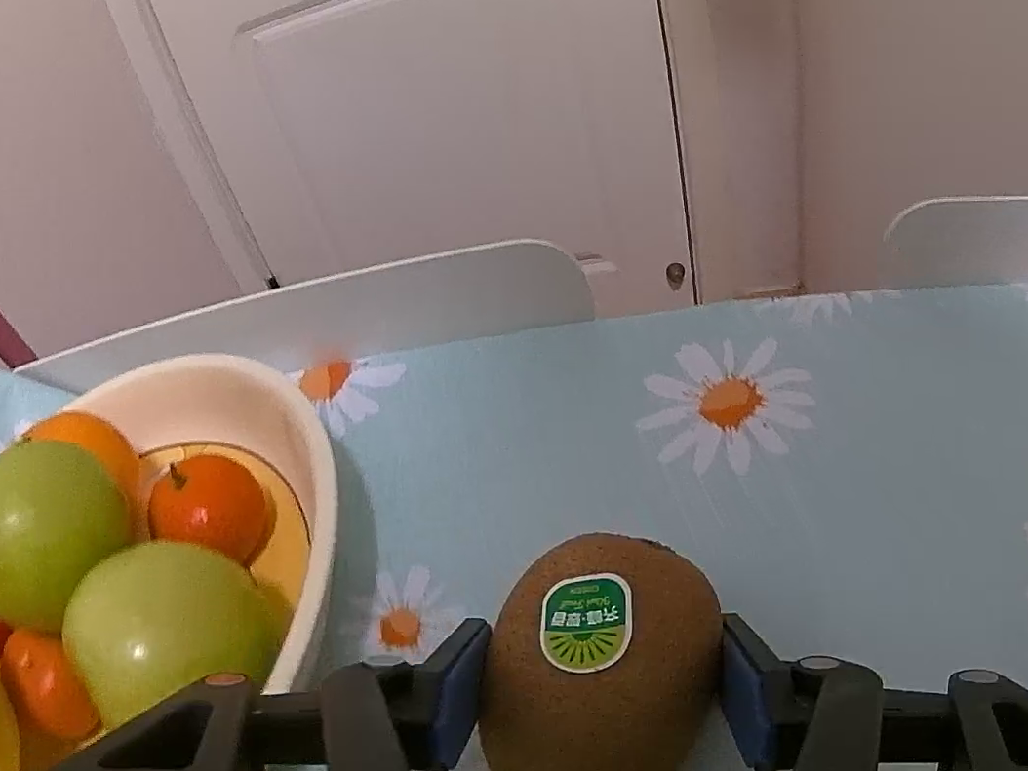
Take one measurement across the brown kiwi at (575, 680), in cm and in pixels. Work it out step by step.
Physical size ≈ 4.3 cm
Edge pixels: (485, 666), (709, 703)
Apparent size = √((709 - 485)² + (703 - 666)²) = 227 px
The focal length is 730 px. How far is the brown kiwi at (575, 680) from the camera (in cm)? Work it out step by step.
Depth = focal length · physical size / apparent size = 730 · 4.3 / 227 = 13.8 cm
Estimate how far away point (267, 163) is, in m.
1.04
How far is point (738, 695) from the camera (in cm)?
12.1
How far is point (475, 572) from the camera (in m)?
0.20
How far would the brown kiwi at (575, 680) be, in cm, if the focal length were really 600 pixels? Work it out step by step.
Depth = focal length · physical size / apparent size = 600 · 4.3 / 227 = 11.4 cm
